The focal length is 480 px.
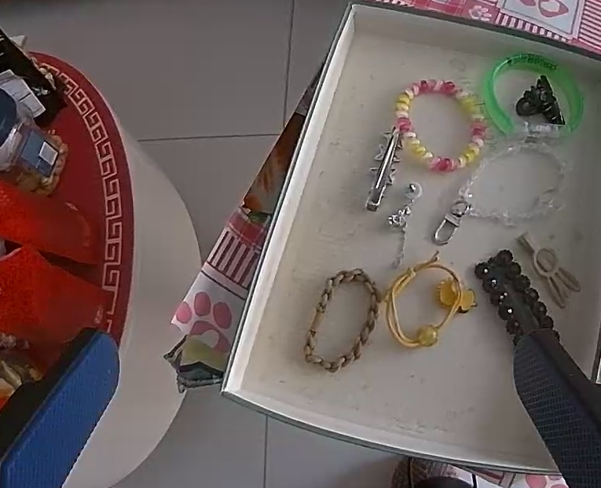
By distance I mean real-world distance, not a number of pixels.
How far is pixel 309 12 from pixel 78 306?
0.847m

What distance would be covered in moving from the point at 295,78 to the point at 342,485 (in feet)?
2.656

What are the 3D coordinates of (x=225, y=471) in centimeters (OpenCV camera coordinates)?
(-13.9, 42.0, 81.5)

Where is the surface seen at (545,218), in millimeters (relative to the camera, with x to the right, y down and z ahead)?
(163, -14, 295)

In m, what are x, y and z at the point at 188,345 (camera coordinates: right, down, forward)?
(-0.073, 0.067, 0.307)

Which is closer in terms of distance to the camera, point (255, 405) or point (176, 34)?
point (255, 405)

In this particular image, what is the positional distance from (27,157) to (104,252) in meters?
0.156

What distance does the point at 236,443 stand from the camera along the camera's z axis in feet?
2.707

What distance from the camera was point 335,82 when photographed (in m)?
0.340

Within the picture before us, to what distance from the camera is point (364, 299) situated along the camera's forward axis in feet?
0.983

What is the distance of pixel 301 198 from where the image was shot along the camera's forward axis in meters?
0.325

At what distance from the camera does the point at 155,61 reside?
1.059 meters

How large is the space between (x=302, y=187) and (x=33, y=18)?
1.336 m

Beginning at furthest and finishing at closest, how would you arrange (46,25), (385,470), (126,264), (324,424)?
(46,25), (385,470), (126,264), (324,424)

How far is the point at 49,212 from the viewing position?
502 millimetres

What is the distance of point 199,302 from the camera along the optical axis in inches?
11.58

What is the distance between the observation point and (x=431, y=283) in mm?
295

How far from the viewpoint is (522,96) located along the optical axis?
31.9cm

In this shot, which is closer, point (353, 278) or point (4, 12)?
point (353, 278)

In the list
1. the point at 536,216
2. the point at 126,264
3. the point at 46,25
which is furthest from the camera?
the point at 46,25

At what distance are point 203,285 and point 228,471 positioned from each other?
656 millimetres

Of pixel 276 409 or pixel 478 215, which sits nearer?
pixel 276 409

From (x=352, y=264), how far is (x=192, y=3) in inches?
40.59
